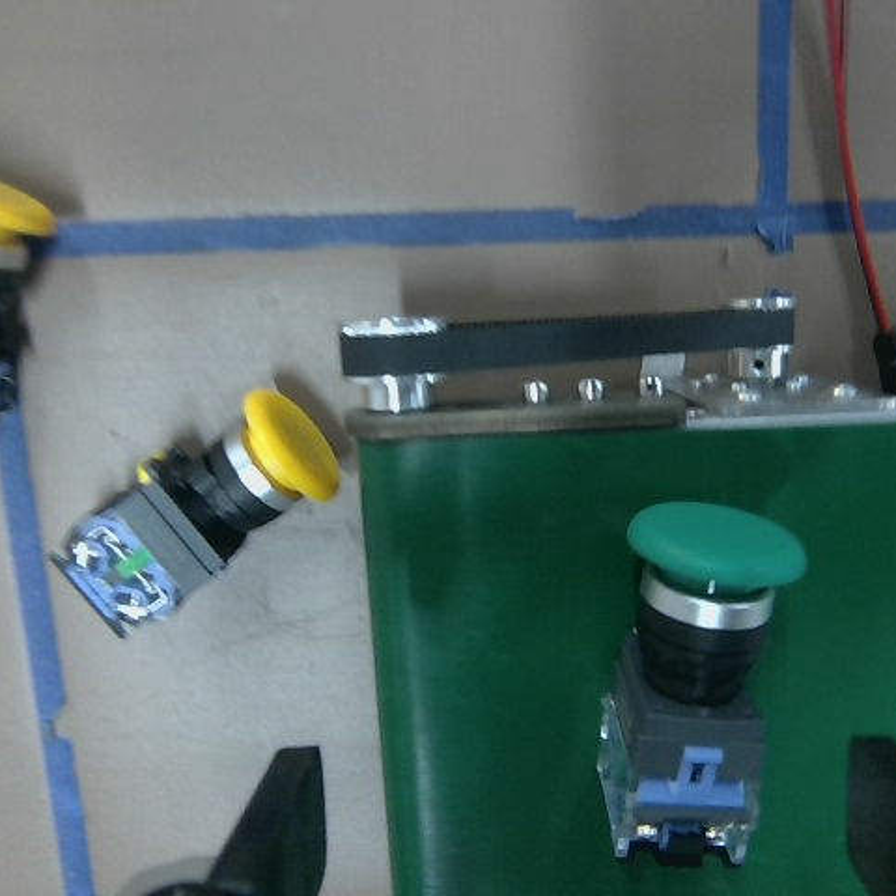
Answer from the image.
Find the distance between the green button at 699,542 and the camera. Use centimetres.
Approx. 19.4 centimetres
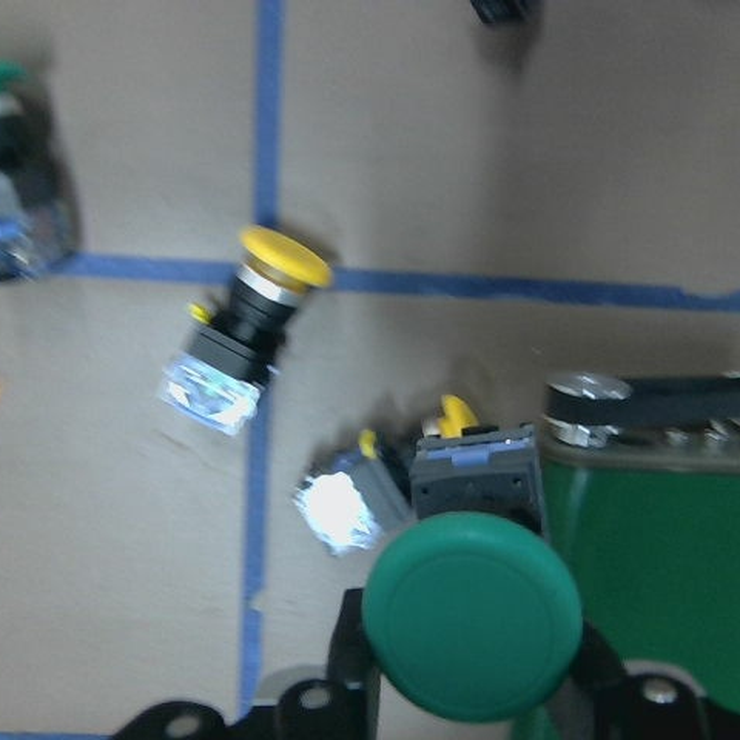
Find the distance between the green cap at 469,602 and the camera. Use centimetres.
Approx. 12.3 centimetres
